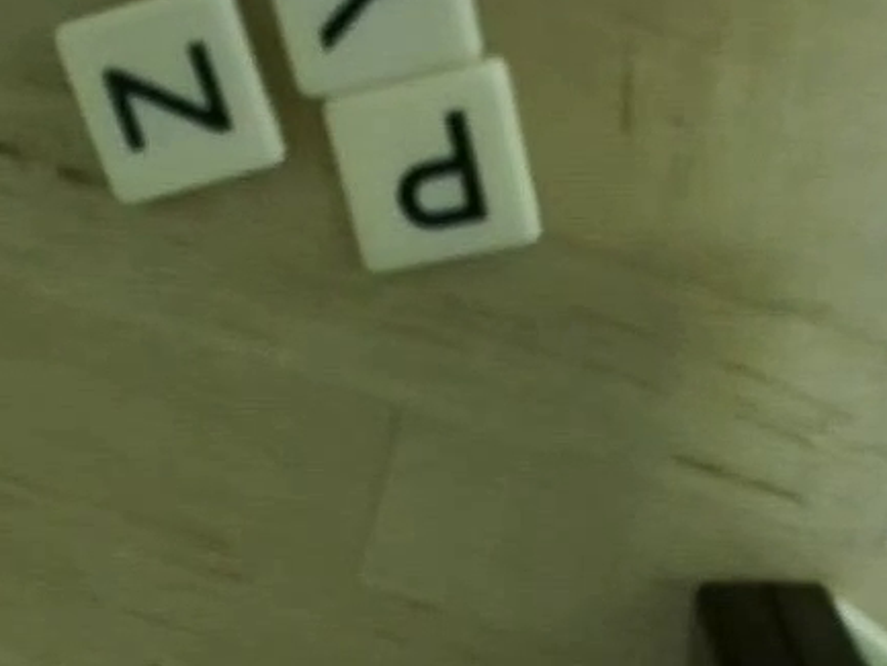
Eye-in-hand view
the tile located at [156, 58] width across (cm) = 1.9
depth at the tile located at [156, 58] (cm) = 14.9
